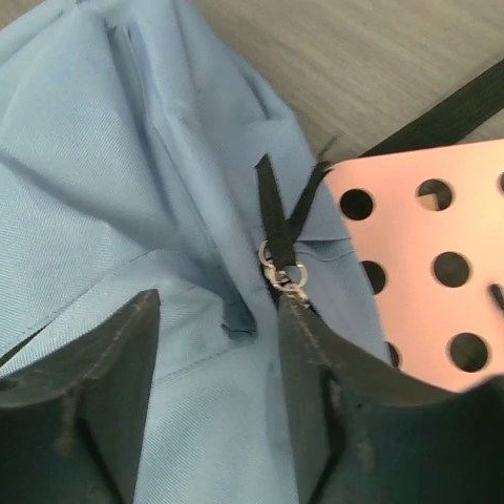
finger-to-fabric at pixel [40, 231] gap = 9 centimetres
